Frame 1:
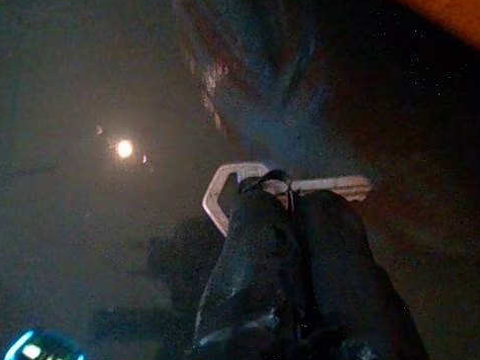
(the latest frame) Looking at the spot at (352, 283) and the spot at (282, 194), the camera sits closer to the spot at (352, 283).
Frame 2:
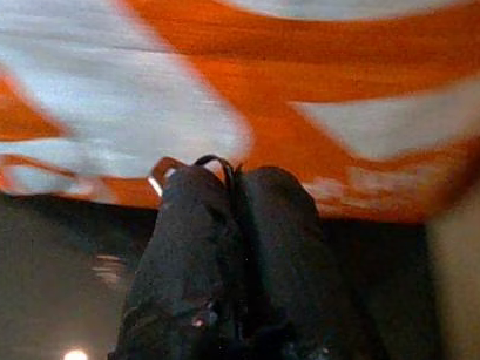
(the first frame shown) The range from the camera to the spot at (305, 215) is eight centimetres.
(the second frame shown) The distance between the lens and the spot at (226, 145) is seventeen centimetres.
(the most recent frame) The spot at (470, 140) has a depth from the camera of sixteen centimetres.
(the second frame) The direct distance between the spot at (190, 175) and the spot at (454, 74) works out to eight centimetres.
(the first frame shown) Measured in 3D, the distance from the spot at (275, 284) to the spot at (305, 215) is two centimetres.
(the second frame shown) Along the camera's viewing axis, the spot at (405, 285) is twenty-two centimetres out.
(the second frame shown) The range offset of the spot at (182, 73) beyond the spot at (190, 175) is five centimetres.
